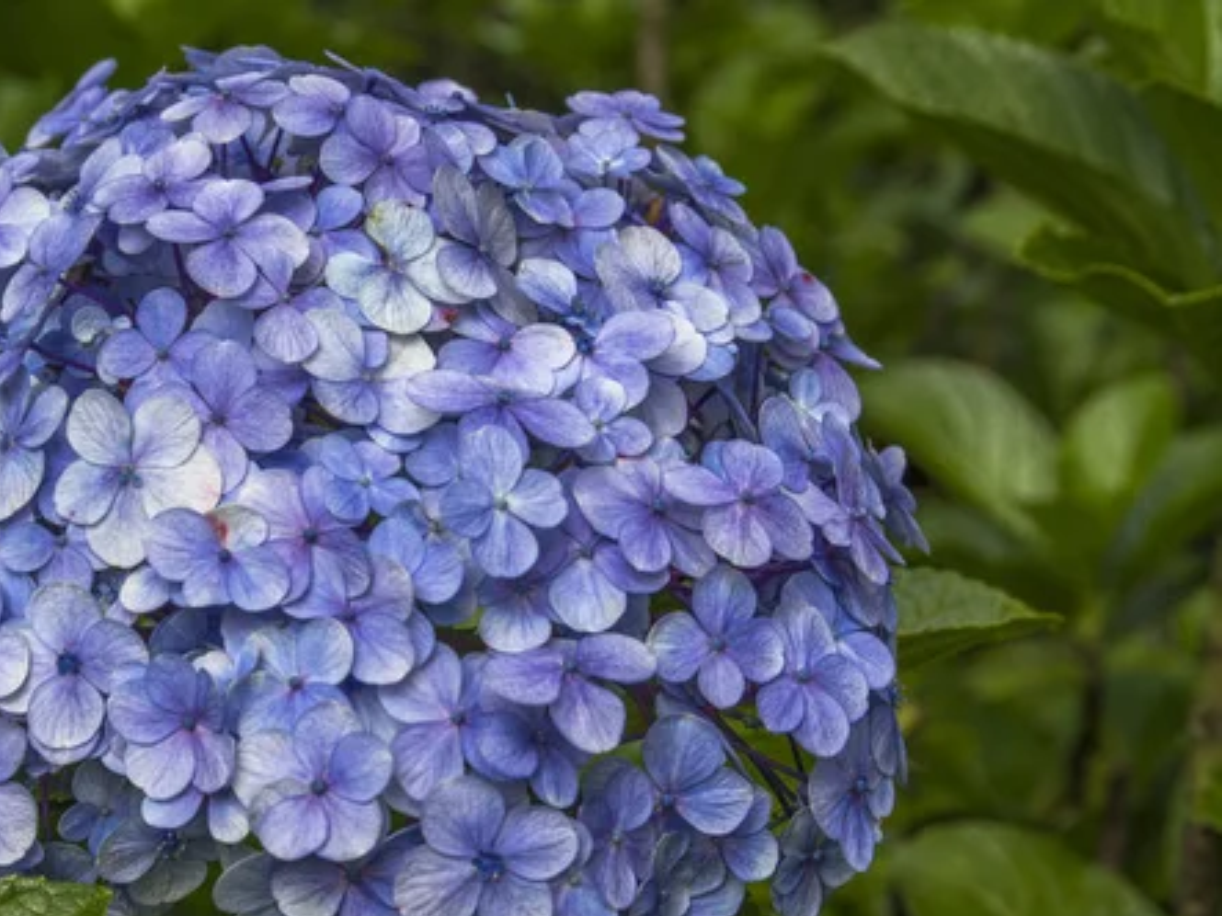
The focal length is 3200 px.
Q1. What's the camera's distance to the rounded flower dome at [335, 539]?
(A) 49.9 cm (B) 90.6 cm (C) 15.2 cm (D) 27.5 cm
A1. (A) 49.9 cm

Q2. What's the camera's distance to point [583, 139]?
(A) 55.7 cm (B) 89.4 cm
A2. (A) 55.7 cm

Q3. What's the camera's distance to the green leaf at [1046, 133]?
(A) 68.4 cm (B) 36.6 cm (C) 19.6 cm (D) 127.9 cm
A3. (A) 68.4 cm

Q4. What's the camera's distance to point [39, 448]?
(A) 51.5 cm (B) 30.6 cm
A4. (A) 51.5 cm

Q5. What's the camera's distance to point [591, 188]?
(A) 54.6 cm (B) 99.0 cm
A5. (A) 54.6 cm

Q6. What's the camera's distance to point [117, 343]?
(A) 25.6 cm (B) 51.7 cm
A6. (B) 51.7 cm

